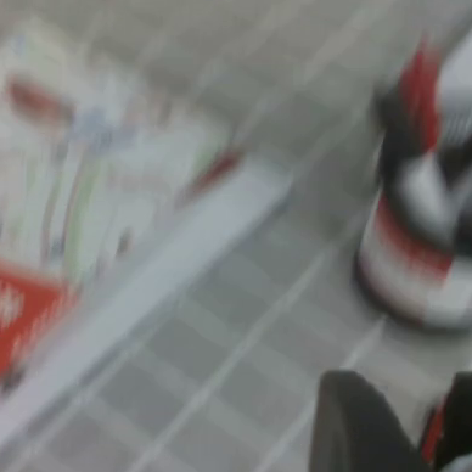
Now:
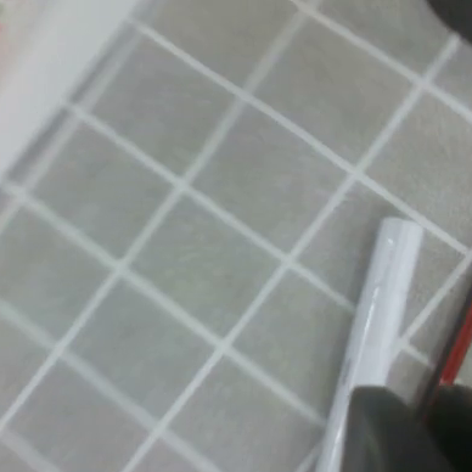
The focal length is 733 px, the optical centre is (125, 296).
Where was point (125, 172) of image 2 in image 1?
[164, 385]
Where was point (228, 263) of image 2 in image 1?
[238, 455]
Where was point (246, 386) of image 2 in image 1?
out of view
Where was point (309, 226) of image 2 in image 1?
[297, 432]
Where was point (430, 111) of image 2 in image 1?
[378, 359]
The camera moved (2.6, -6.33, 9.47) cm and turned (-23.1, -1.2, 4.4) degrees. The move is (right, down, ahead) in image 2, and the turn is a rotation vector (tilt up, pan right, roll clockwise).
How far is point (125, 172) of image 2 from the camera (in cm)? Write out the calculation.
Match in image 1: (164, 385)
Lens distortion: small
Without the rotation = (164, 385) rotated by (23.1, 1.2, -4.4) degrees = (176, 79)
Shift in y = 79 − 172 = -93 px
Pixels from centre = 79 − 296 = -217 px
Depth = (focal length × move down − pixels from centre × move ahead) / shift = (733 × (-6.33) − (-217) × 9.47) / (-93) = (-4639.89 − (-2054.99)) / (-93) = -2584.9 / (-93) = 27.8 cm
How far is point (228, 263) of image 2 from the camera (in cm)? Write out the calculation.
Match in image 1: (238, 455)
Lens distortion: small
Without the rotation = (238, 455) rotated by (23.1, 1.2, -4.4) degrees = (254, 146)
Shift in y = 146 − 263 = -117 px
Pixels from centre = 146 − 296 = -150 px
Depth = (focal length × move down − pixels from centre × move ahead) / shift = (733 × (-6.33) − (-150) × 9.47) / (-117) = (-4639.89 − (-1420.5)) / (-117) = -3219.39 / (-117) = 27.5 cm
